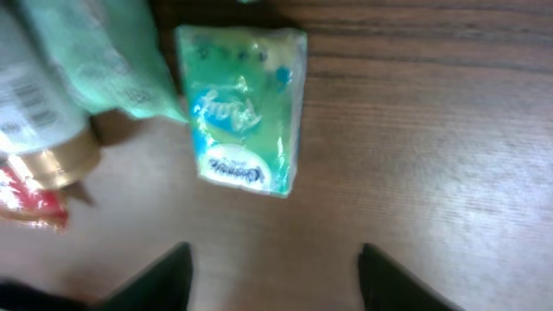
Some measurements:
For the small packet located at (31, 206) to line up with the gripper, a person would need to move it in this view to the right.
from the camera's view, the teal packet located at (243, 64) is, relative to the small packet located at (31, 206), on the right.
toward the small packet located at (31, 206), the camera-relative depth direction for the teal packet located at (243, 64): farther
